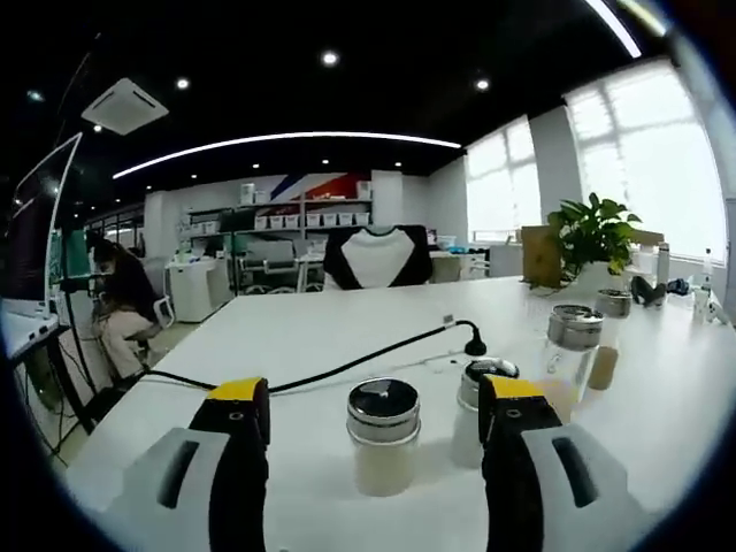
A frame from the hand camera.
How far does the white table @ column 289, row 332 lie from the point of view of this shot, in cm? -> 46.1 centimeters
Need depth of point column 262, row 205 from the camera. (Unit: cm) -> 446.9 centimeters
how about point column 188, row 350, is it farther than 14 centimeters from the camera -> yep
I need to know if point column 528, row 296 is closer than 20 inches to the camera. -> nope
